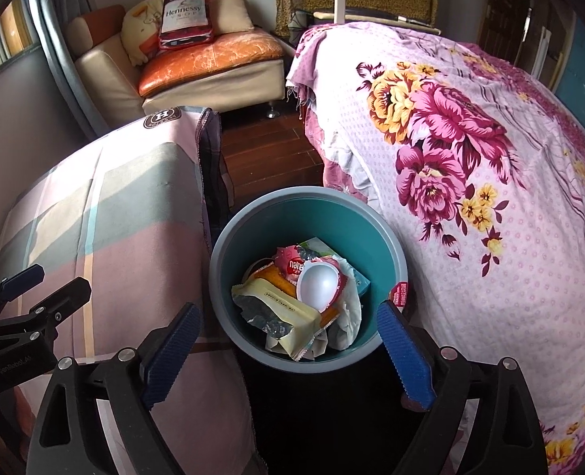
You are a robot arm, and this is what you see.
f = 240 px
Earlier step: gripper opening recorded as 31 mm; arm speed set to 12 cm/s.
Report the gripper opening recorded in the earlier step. 31 mm.
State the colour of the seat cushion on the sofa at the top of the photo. Orange.
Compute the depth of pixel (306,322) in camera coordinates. Approximately 26.4 centimetres.
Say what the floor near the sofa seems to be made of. It seems to be made of dark brown wood or wood-look planks.
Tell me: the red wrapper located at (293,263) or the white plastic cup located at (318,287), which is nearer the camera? The white plastic cup.
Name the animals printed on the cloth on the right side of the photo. No animals; it's printed with flowers.
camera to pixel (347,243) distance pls Approximately 38.0 centimetres.
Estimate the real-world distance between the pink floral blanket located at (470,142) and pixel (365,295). Approximately 27.5 centimetres.
